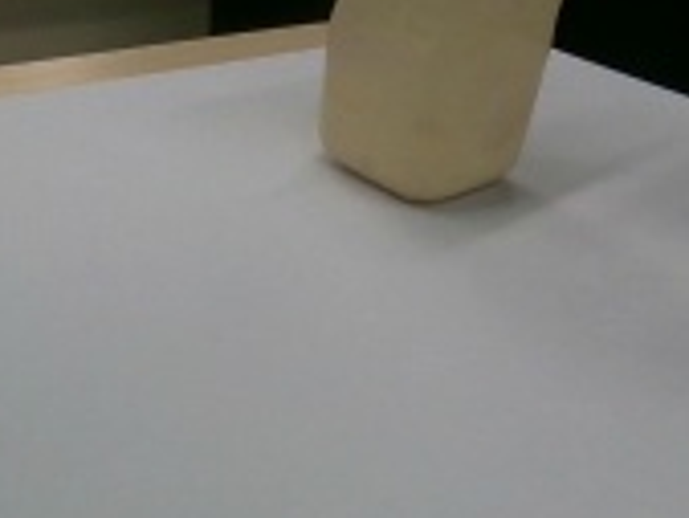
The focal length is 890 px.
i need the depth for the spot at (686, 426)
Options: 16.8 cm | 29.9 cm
29.9 cm
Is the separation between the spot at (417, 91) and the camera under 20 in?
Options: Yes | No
Yes
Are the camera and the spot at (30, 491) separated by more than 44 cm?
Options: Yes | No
No
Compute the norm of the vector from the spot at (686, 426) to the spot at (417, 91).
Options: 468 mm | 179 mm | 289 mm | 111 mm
179 mm
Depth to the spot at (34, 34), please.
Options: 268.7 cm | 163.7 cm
163.7 cm
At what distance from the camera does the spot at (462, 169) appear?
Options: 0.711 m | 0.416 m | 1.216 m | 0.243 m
0.416 m
